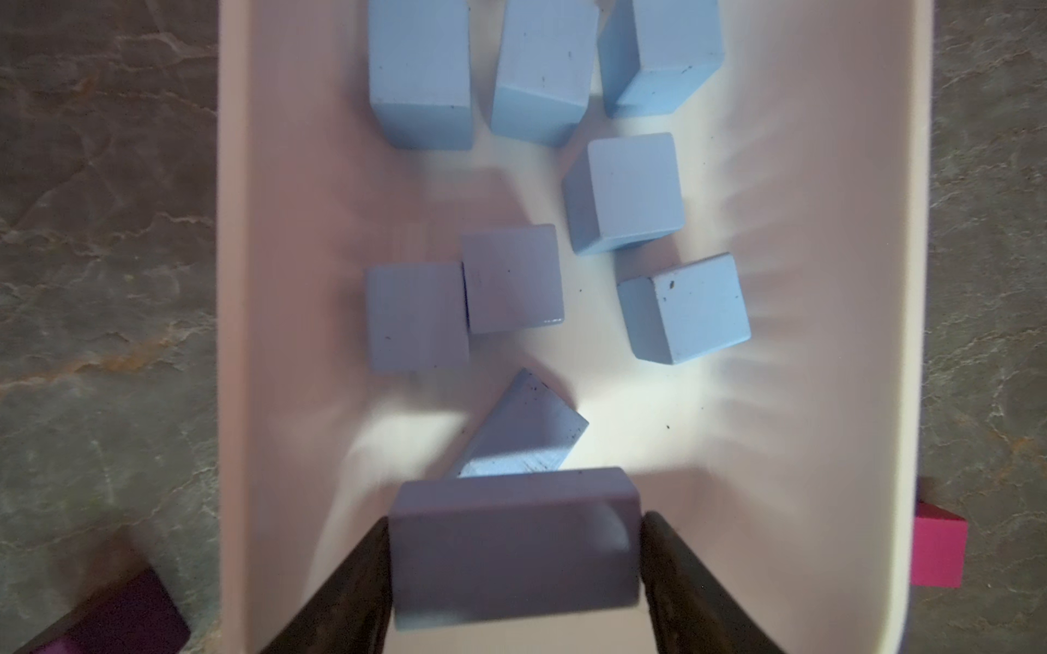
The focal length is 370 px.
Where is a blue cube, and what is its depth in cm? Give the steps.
Location: (547, 58)
Edge pixels: (498, 64), (591, 75)
Apparent span = √((591 - 498)² + (75 - 64)²) = 94 px
True span ≈ 2.9 cm
Depth = focal length × true span / apparent span = 370 × 2.9 / 94 = 11.4 cm
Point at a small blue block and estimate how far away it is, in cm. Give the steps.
Location: (685, 314)
Edge pixels: (672, 268), (697, 356)
Apparent span = √((697 - 672)² + (356 - 268)²) = 91 px
True span ≈ 2.9 cm
Depth = focal length × true span / apparent span = 370 × 2.9 / 91 = 11.8 cm
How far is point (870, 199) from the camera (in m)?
0.099
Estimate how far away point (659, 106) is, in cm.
14.2
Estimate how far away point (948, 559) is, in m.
0.161
